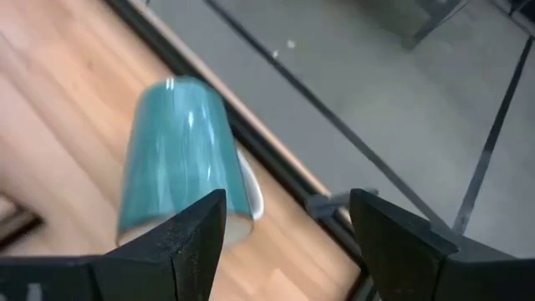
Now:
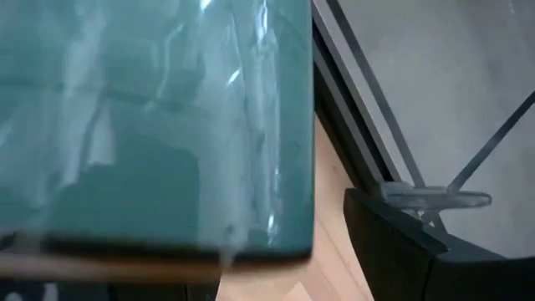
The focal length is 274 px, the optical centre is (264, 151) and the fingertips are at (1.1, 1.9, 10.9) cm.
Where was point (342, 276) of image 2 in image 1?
[310, 267]
